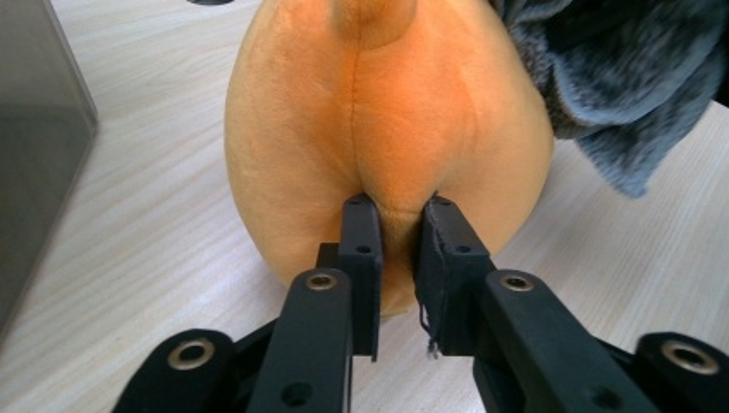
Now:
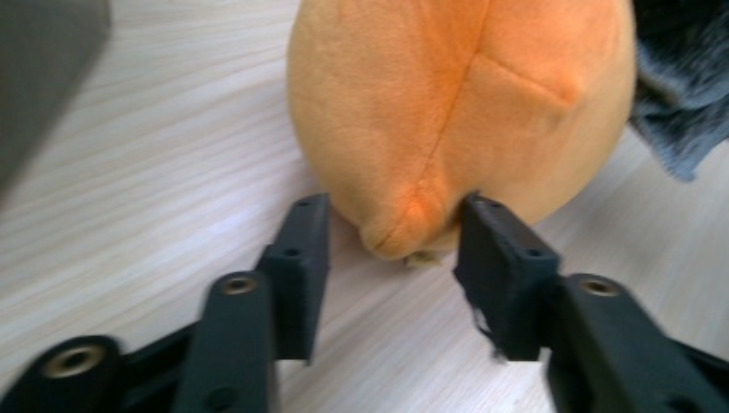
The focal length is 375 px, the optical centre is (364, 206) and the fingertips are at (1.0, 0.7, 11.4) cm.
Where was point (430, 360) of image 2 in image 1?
[407, 397]
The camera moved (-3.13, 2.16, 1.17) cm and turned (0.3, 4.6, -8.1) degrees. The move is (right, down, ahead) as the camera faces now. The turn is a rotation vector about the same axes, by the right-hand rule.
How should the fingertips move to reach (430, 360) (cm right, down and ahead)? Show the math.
In image 1: (407, 397)
Lens distortion: small
Without the rotation = (407, 397) rotated by (-0.3, -4.6, 8.1) degrees = (349, 401)
Parallax in x = 349 − 430 = -81 px
Pixels from centre = 349 − 364 = -15 px
Depth = (focal length × move right − pixels from centre × move ahead) ÷ parallax = (375 × (-3.13) − (-15) × 1.17) ÷ (-81) = (-1173.75 − (-17.55)) ÷ (-81) = -1156.2 ÷ (-81) = 14.3 cm
Right of the camera = (x − centre x) × depth ÷ focal length = (430 − 364) × 14.3 ÷ 375 = 2.5 cm
Down from the camera = (y − centre y) × depth ÷ focal length = (360 − 206) × 14.3 ÷ 375 = 5.9 cm
From the fingertips = (right, down, depth) − fingertips = (2.5, 5.9, 14.3) − (1.0, 0.7, 11.4) = (1.5, 5.2, 2.9) cm
Between the fingers? no
